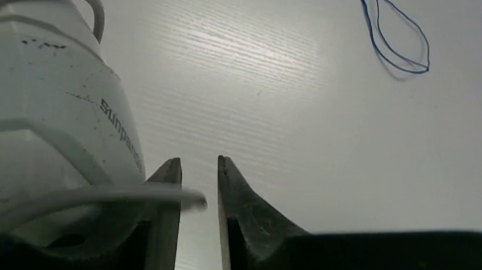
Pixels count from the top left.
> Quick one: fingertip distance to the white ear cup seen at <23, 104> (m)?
0.072
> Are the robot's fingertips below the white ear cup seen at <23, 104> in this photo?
yes
